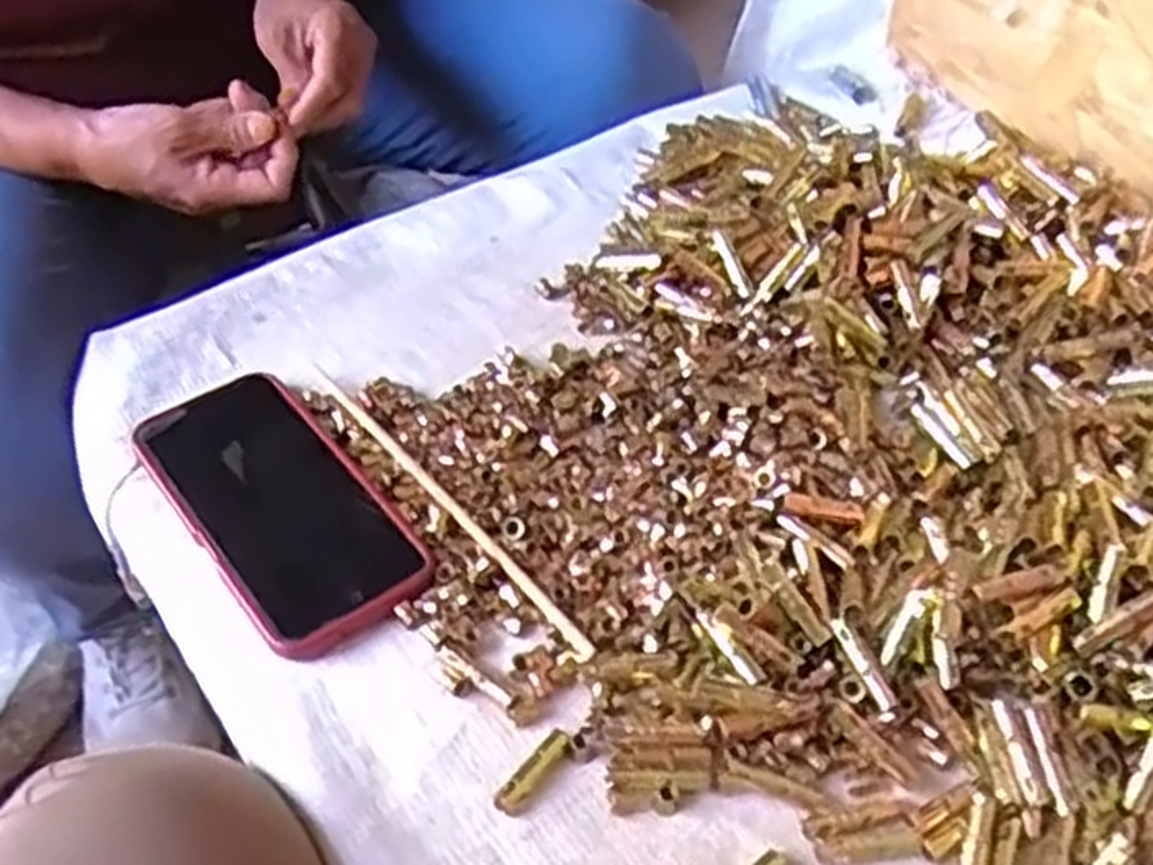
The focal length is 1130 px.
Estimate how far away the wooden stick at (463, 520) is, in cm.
53.1
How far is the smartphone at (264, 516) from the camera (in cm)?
53.4
